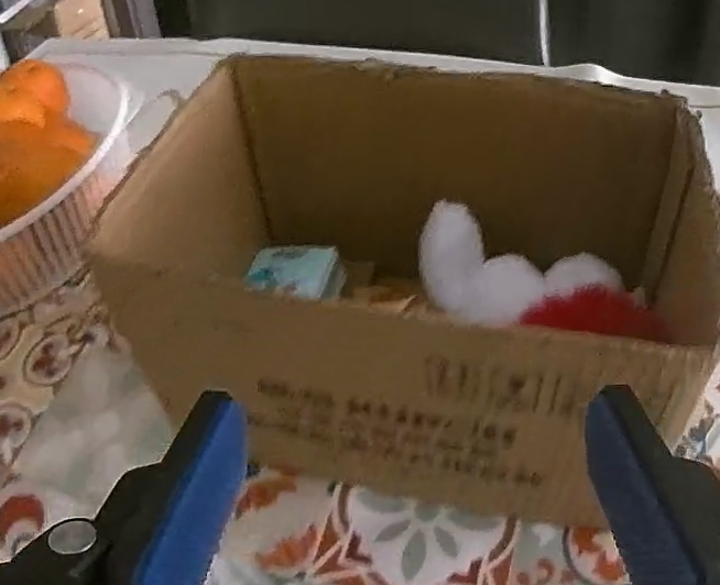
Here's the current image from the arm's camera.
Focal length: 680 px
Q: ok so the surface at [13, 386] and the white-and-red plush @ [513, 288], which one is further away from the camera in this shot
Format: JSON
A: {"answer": "surface at [13, 386]"}
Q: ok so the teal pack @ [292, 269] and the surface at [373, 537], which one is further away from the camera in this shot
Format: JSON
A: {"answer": "teal pack @ [292, 269]"}
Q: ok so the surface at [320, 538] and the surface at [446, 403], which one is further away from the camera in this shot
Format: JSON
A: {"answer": "surface at [320, 538]"}
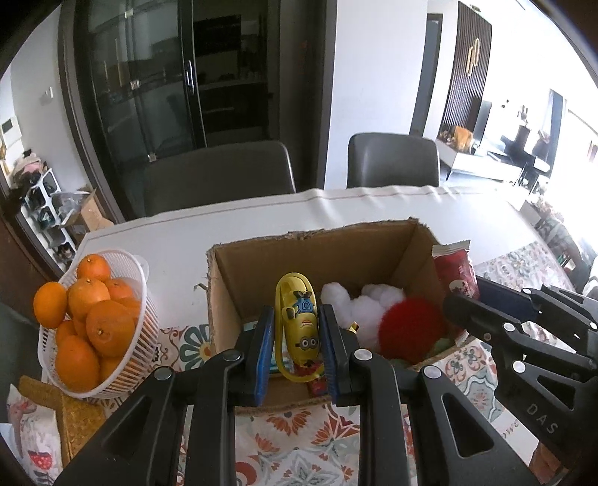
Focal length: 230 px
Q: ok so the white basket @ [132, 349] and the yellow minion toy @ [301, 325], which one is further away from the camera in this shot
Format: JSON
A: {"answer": "white basket"}
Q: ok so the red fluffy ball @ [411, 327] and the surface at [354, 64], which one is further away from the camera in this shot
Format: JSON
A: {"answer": "surface at [354, 64]"}
